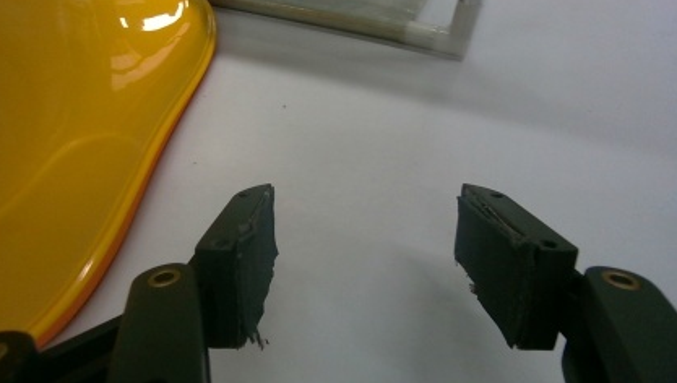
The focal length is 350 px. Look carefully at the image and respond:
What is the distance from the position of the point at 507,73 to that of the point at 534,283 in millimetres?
146

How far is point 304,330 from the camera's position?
0.368 ft

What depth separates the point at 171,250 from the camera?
0.128 m

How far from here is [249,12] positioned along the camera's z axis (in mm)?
215

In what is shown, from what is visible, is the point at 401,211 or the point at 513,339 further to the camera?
the point at 401,211

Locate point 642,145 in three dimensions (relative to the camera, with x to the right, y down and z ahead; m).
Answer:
(0.131, -0.020, 0.153)

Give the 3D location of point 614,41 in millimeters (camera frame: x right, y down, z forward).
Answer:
(152, -83, 194)

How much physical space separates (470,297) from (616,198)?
0.247ft

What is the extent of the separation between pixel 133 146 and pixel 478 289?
14.6 centimetres

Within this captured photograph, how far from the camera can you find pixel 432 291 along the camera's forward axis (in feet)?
0.389

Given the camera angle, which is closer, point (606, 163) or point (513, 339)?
point (513, 339)

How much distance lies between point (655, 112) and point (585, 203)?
0.070 meters

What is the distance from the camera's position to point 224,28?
208mm

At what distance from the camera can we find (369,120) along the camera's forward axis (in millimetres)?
163

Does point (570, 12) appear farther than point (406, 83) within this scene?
Yes

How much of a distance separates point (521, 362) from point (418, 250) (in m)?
0.045

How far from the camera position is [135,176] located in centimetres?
13.9

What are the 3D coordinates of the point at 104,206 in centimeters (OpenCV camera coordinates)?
(-9.2, 0.6, 13.7)

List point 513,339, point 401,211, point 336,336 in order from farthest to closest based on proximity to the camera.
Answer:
point 401,211, point 336,336, point 513,339

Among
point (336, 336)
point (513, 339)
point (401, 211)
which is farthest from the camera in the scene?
point (401, 211)

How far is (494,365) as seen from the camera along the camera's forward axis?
0.347 ft

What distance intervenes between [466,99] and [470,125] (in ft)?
0.056

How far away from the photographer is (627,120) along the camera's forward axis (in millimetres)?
161
